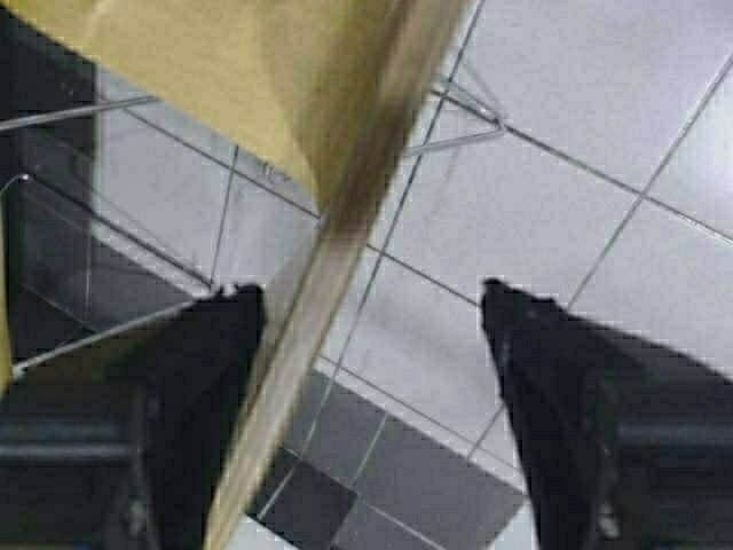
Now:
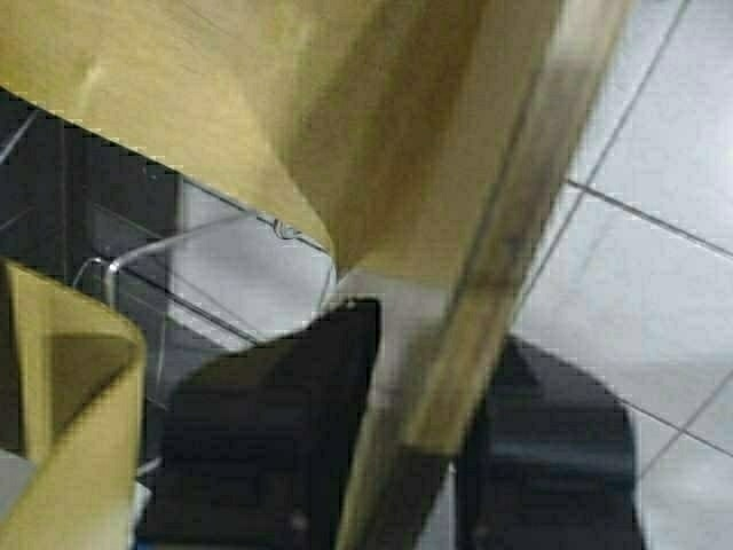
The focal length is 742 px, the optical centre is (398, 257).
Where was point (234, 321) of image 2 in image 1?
[151, 239]
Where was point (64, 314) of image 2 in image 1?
out of view
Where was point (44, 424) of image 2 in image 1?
out of view
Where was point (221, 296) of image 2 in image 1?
[137, 213]
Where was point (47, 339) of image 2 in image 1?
out of view
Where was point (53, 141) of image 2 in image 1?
out of view
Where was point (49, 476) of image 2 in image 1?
out of view
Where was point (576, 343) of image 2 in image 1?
[454, 259]
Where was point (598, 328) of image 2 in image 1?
[472, 243]
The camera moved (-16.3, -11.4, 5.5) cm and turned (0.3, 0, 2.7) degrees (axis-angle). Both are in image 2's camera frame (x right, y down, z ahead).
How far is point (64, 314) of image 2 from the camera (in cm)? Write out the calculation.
In image 1: out of view, so can't triangulate
Estimated depth ≈ 75.3 cm
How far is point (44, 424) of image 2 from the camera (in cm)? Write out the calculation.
In image 1: out of view, so can't triangulate
Estimated depth ≈ 87.4 cm
